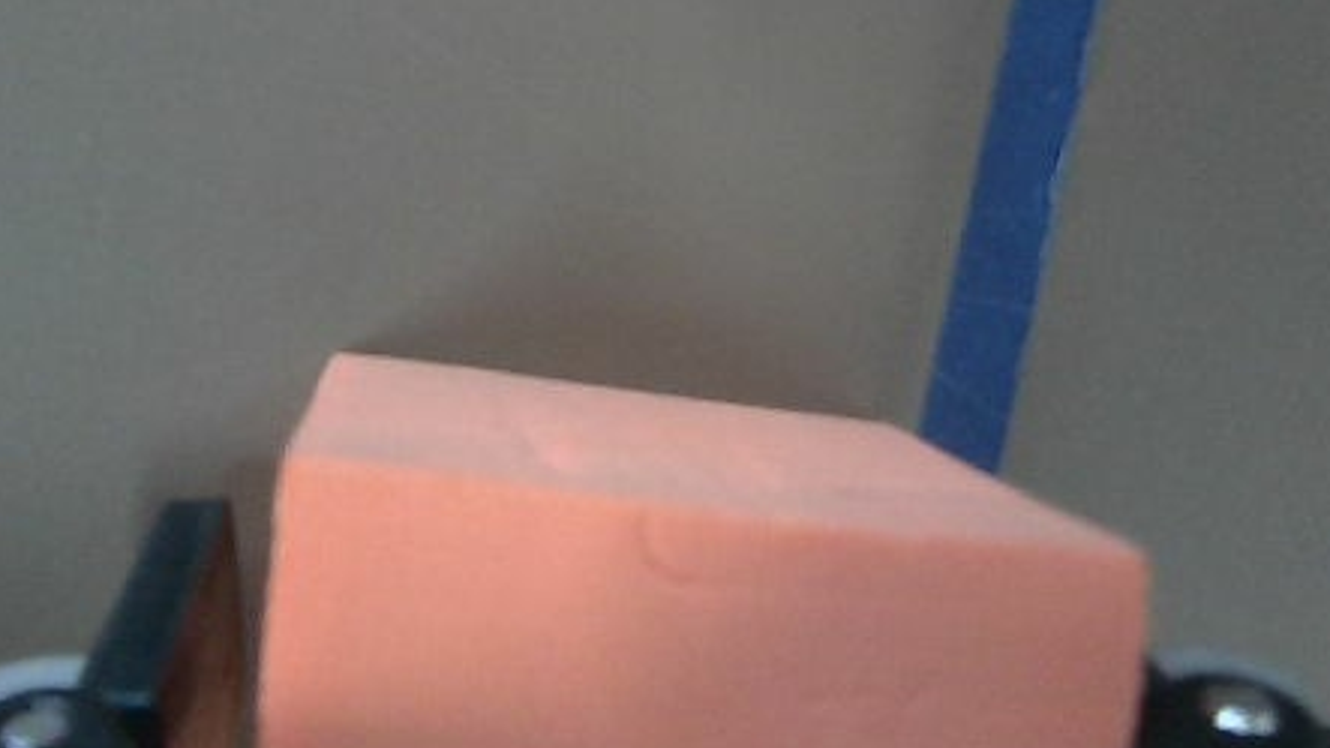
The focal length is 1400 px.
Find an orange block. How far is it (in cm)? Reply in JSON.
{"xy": [637, 671], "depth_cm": 9.6}
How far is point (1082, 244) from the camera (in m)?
0.160
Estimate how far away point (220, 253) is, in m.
0.157
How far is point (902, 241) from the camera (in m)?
0.159
